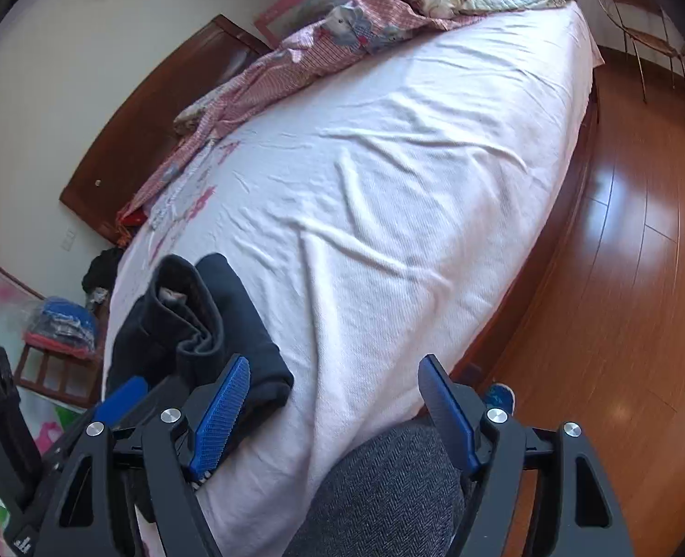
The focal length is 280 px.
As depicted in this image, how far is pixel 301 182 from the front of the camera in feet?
1.17

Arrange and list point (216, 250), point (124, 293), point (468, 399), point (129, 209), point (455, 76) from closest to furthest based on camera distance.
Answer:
1. point (468, 399)
2. point (455, 76)
3. point (216, 250)
4. point (124, 293)
5. point (129, 209)

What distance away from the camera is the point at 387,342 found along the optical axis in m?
0.20

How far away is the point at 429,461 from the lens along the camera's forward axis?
0.512ft

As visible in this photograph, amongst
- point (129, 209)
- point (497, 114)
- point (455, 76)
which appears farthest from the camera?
point (129, 209)

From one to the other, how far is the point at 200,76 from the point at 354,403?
2188 millimetres

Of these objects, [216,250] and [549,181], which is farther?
[216,250]

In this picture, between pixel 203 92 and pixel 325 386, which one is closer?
pixel 325 386

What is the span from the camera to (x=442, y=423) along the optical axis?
0.268ft

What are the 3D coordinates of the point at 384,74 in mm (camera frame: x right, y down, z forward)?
(77, -367, 411)

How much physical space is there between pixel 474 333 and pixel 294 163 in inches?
13.40

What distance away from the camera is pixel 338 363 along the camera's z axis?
20.5 cm

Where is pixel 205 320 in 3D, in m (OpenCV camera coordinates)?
(-0.118, 0.035, 0.222)

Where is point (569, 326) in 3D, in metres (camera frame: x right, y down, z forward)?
(0.504, 0.102, 0.474)

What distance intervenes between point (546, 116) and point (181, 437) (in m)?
0.40

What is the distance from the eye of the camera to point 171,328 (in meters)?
0.21

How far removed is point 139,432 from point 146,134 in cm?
208.4

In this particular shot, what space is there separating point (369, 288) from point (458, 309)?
75 mm

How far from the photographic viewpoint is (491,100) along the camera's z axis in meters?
0.25

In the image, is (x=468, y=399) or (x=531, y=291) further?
(x=531, y=291)

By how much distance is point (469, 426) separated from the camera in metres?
0.07

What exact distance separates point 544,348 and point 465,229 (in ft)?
1.58

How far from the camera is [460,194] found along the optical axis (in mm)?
220
